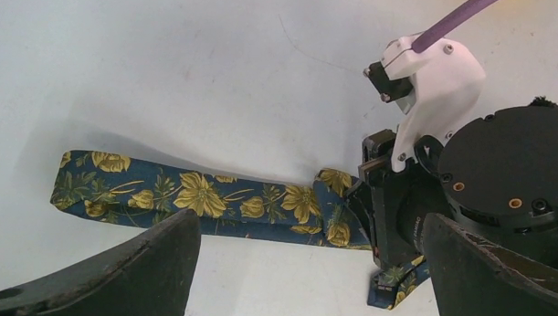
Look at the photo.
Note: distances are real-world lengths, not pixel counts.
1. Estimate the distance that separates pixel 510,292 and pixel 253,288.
About 28.3 centimetres
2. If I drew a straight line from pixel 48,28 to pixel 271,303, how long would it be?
About 29.2 centimetres
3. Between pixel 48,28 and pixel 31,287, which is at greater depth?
Pixel 48,28
